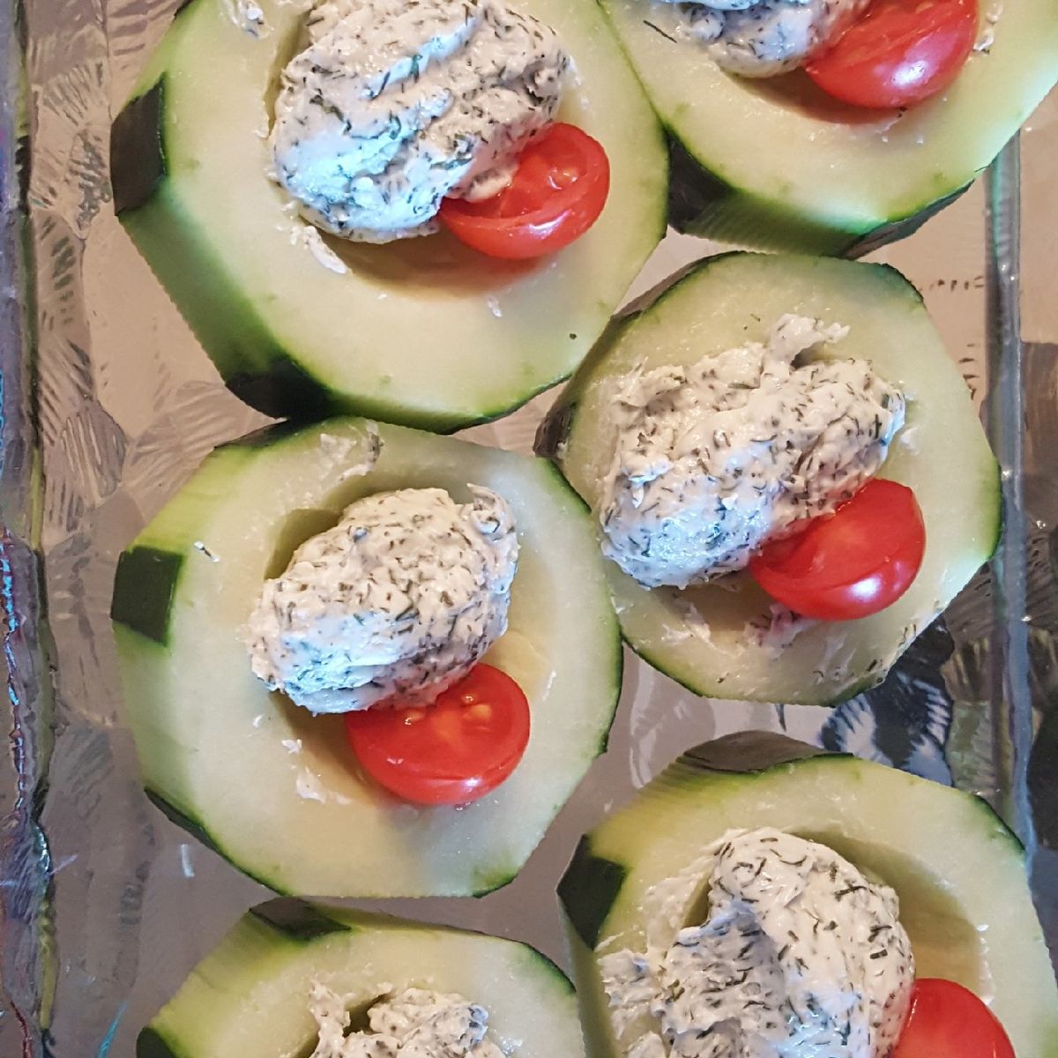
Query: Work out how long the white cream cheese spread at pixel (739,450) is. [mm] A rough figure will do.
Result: 33 millimetres.
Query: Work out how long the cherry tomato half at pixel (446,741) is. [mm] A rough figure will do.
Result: 17 millimetres.
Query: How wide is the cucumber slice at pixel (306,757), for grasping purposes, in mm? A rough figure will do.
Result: 50 millimetres.
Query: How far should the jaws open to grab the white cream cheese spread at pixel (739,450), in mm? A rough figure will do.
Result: 20 millimetres.
